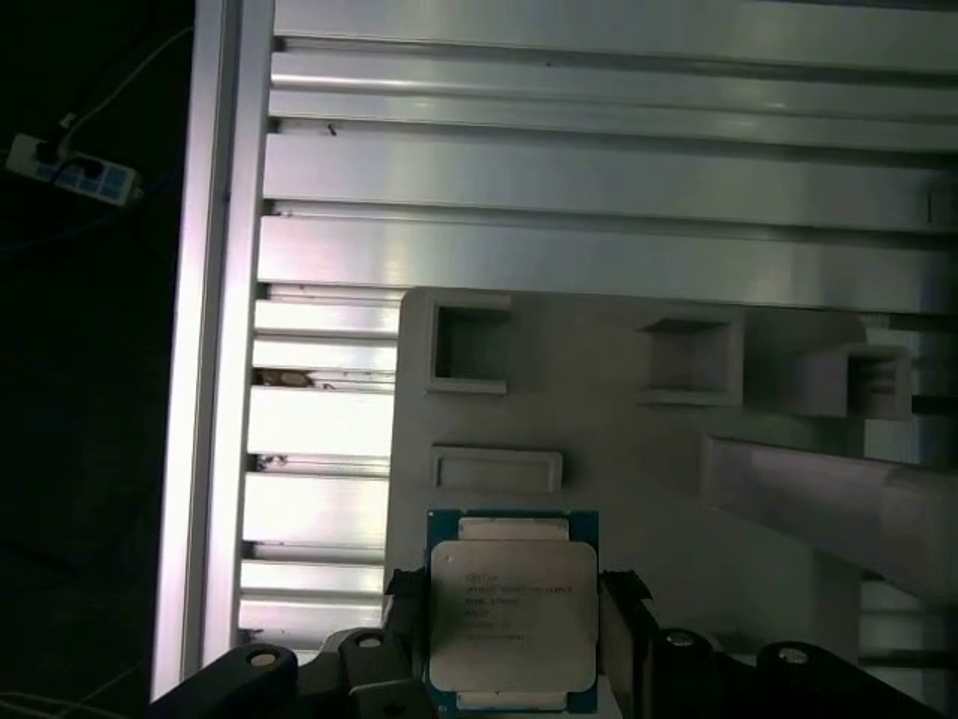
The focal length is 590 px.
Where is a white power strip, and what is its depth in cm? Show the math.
Pixel: (114, 186)
Edges: (68, 189), (79, 153)
Apparent span = sqrt((79 - 68)**2 + (189 - 153)**2) = 38 px
True span ~ 7.1 cm
Distance = focal length * true span / apparent span = 590 * 7.1 / 38 = 110.2 cm
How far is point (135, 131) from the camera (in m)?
1.105
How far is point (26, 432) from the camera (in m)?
1.066
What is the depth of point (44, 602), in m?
1.065
